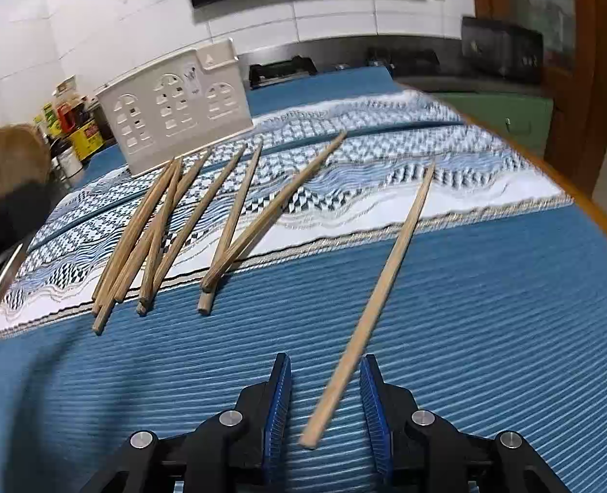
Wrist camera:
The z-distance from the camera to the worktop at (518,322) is 0.124 meters.
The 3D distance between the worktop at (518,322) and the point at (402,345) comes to 0.067 meters.
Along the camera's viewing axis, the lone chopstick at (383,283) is 0.159 meters out.
